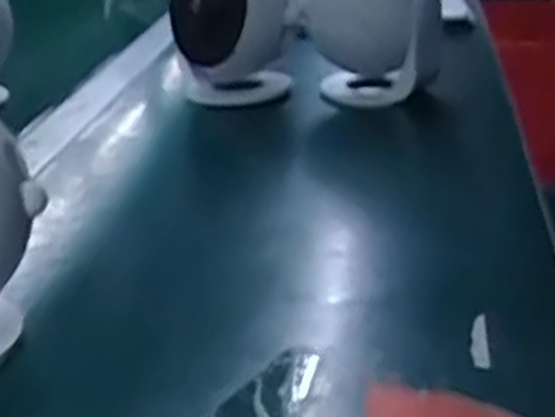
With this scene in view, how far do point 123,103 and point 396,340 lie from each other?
0.40 metres

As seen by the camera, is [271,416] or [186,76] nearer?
[271,416]

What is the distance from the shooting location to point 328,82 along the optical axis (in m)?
0.82

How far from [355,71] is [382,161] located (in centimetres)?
11.1

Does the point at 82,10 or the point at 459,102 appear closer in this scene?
the point at 459,102

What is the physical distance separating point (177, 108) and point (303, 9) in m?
0.13

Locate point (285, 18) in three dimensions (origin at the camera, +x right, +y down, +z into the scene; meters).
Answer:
(0.006, -0.152, 0.765)

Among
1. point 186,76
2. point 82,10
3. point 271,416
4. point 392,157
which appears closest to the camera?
point 271,416

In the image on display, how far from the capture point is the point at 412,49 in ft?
2.48

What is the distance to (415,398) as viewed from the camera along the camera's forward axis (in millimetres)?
175

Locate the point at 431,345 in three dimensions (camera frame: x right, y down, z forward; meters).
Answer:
(0.072, 0.064, 0.439)

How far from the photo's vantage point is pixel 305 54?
2.609 feet

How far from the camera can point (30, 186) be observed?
1.418 feet

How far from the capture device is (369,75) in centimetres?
82.0

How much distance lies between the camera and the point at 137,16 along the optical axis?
4.316 ft

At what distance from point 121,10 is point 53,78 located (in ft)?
2.30

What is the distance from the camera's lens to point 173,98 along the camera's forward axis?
798 millimetres

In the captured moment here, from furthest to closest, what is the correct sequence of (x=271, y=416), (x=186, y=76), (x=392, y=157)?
(x=186, y=76), (x=392, y=157), (x=271, y=416)

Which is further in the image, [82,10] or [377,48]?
[82,10]

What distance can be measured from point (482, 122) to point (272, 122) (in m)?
0.20

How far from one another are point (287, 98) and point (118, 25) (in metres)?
0.58

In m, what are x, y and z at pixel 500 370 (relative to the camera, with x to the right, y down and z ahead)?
(0.102, 0.074, 0.426)

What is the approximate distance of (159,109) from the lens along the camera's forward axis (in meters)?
0.79
